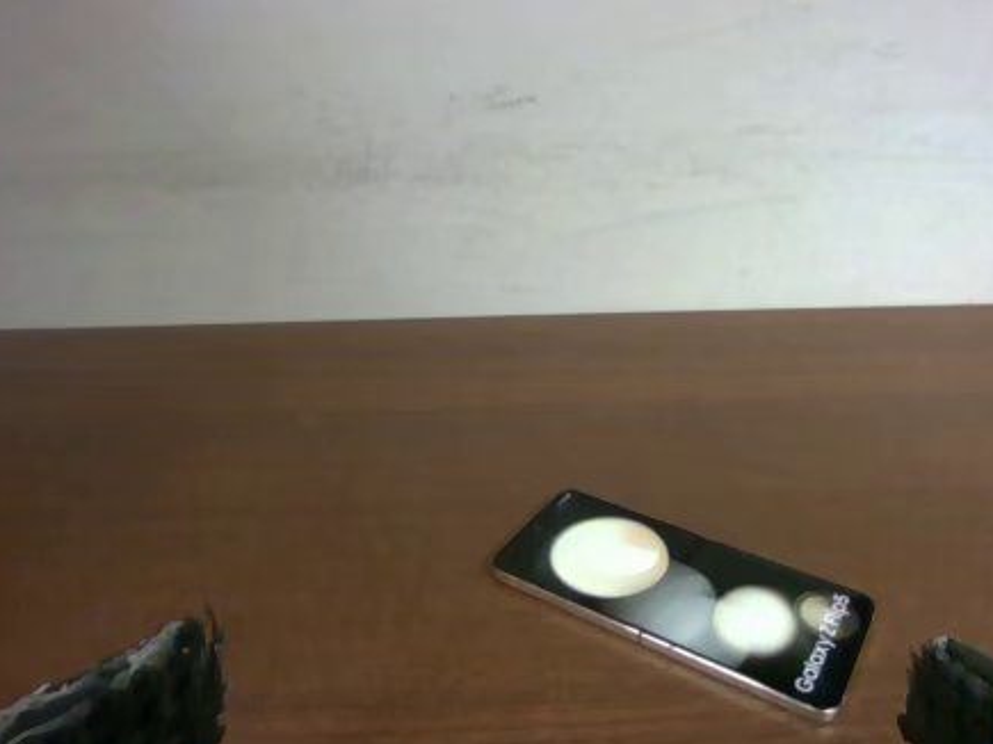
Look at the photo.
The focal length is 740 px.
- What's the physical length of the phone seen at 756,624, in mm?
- Roughly 167 mm.
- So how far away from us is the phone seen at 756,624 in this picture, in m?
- About 0.318 m from the camera.
